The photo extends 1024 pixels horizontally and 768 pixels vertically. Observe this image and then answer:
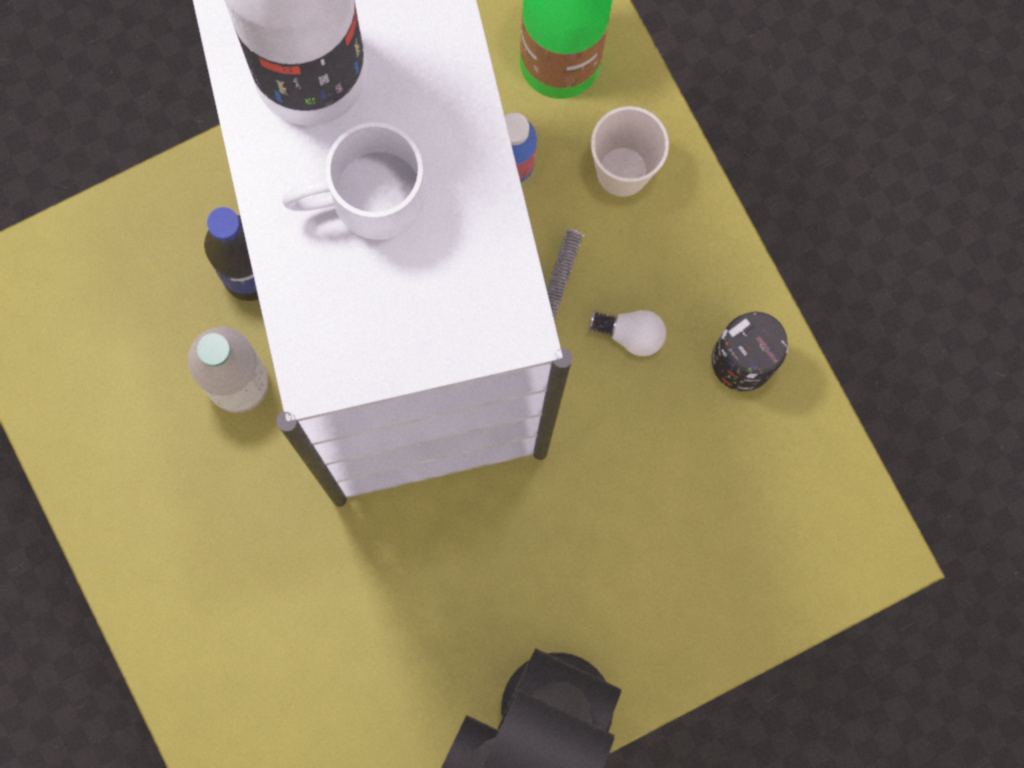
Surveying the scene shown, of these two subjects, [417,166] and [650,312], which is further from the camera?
[650,312]

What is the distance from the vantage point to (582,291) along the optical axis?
7.163ft

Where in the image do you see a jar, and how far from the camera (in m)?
[749,351], 2.058 m

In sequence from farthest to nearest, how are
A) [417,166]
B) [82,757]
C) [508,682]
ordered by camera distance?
[82,757] → [508,682] → [417,166]

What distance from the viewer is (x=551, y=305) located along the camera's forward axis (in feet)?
7.08

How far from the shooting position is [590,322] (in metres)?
2.18

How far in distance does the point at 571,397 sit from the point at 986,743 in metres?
0.97

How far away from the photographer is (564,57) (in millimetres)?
2074

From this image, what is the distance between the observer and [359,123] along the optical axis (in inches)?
62.84

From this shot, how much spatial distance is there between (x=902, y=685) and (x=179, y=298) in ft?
3.89

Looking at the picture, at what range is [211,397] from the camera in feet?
6.83

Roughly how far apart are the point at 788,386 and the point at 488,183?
2.217 feet

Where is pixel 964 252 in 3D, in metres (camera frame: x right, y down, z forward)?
(0.633, -0.184, 2.892)

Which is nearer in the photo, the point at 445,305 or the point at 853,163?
the point at 445,305

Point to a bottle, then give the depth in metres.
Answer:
[230, 253], 2.007 metres

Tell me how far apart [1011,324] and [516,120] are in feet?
3.53

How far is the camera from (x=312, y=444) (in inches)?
67.25

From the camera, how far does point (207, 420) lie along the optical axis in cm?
215.6

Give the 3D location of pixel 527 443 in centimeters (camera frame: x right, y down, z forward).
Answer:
(1.6, 6.2, 214.2)
